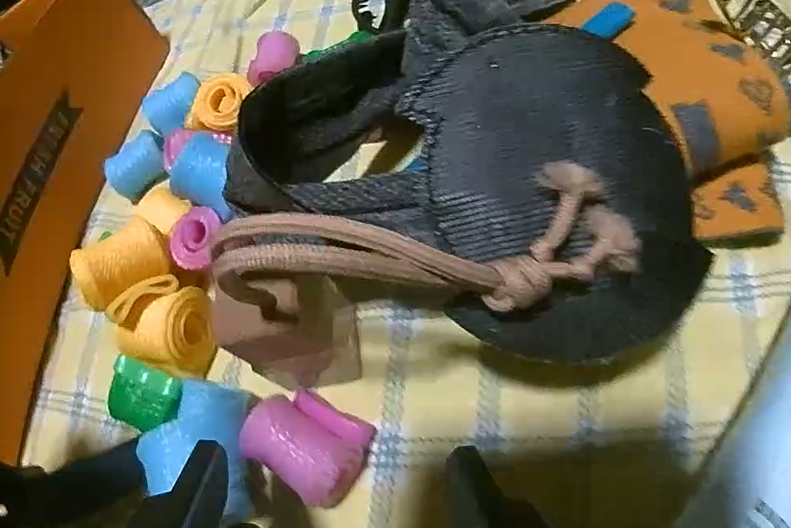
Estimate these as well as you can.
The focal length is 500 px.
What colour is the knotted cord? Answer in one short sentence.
The knotted cord is brown.
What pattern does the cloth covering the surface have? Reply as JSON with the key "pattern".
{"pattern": "plaid"}
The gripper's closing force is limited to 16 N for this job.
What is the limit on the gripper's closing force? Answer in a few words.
16 N
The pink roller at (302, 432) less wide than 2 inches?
yes
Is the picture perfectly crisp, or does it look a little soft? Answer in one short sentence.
The picture looks a little soft.
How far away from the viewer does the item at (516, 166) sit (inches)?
4 inches
